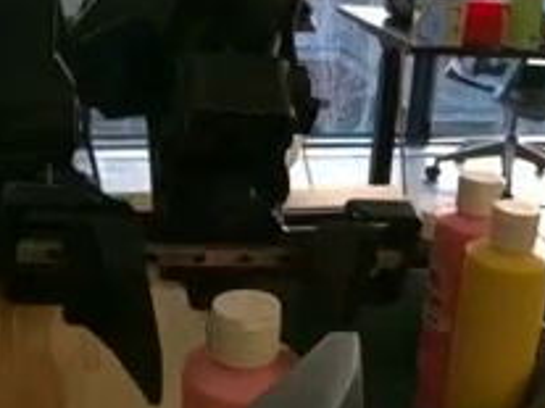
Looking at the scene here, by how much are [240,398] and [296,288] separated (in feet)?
0.29

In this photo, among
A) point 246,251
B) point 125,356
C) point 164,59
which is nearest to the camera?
point 125,356

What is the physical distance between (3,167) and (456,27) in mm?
1864

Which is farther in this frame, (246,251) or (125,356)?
(246,251)

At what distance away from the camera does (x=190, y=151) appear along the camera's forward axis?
1.241 feet

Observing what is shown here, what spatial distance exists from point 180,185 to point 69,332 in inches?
11.83

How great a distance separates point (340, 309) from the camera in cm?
36.8

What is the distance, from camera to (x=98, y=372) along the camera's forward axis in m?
0.59

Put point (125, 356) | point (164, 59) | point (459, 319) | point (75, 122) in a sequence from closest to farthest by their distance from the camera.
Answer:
1. point (125, 356)
2. point (164, 59)
3. point (459, 319)
4. point (75, 122)

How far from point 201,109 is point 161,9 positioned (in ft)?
0.43

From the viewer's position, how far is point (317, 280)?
36.7 centimetres

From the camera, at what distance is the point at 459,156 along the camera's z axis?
3.77 metres

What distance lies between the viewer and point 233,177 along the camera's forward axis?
389 mm

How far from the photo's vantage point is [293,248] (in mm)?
391

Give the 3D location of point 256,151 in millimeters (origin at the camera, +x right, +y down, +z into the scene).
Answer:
(-5, -23, 381)

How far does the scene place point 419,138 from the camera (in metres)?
3.92

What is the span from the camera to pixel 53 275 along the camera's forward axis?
378mm

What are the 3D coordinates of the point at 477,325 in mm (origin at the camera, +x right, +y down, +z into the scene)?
(115, 68, 464)

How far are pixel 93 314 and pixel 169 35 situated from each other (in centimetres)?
14.0

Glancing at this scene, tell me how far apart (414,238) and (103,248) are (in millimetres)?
143

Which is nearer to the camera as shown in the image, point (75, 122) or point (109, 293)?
point (109, 293)

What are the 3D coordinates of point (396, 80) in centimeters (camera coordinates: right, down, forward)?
(39.4, -38.7, 265.1)

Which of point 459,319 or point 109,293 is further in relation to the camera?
point 459,319
